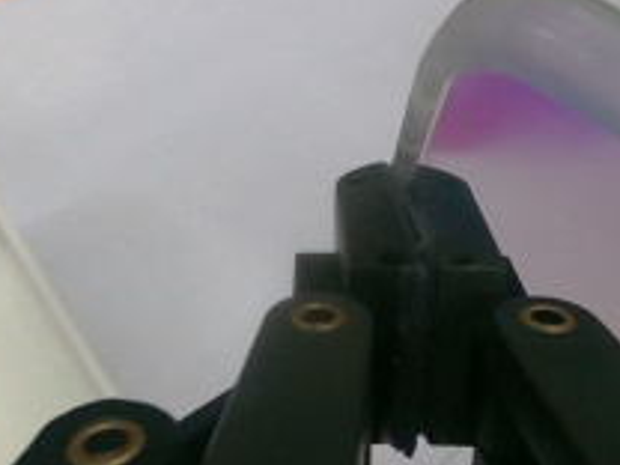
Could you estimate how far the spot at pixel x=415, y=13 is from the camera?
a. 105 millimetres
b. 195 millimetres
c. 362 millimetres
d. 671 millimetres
c. 362 millimetres
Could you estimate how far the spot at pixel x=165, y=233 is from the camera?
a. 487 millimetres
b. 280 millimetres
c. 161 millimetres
b. 280 millimetres
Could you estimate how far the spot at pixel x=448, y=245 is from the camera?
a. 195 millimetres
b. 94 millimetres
b. 94 millimetres
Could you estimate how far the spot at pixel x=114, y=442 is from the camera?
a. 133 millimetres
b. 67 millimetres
b. 67 millimetres
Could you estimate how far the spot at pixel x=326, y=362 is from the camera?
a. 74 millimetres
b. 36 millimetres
a. 74 millimetres
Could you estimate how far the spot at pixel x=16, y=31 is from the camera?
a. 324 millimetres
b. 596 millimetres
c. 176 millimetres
a. 324 millimetres
